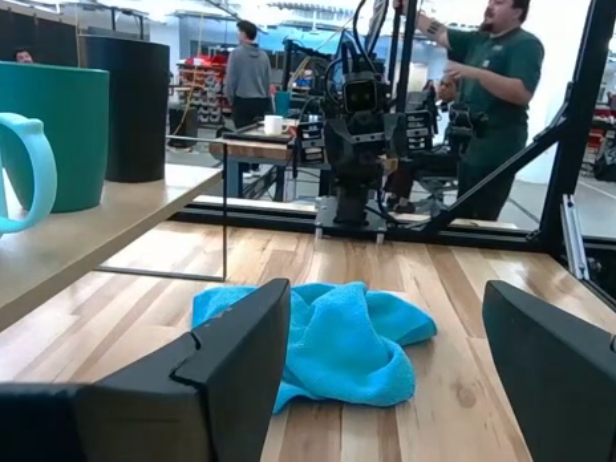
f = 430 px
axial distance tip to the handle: 0.108 m.
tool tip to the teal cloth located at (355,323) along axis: 0.233 m.
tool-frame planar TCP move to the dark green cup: Left 0.211 m, then up 0.041 m.
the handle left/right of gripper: Left.
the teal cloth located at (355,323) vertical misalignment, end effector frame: Down 0.156 m.
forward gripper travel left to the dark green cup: 0.200 m.
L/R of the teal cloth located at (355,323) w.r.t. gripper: Left.
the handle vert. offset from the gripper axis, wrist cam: Up 0.030 m.
